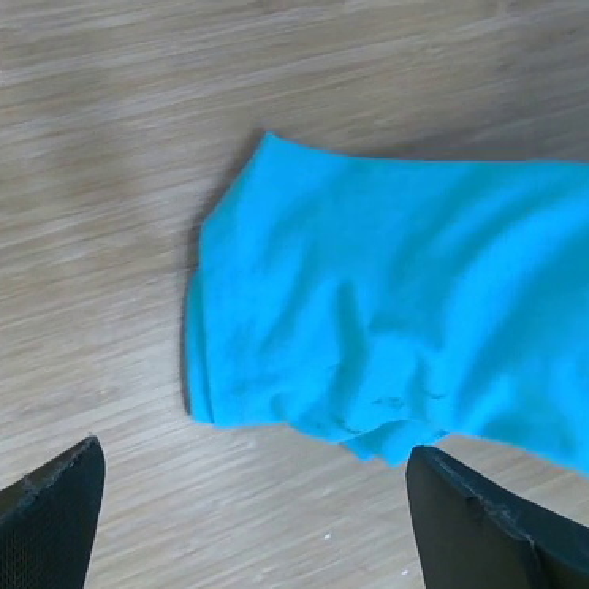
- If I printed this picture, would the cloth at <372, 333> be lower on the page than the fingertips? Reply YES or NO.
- NO
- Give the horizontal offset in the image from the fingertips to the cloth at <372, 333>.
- 4.4 centimeters to the right
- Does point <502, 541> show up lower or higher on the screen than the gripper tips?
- lower
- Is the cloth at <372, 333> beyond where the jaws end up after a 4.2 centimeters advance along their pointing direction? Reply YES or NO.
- YES
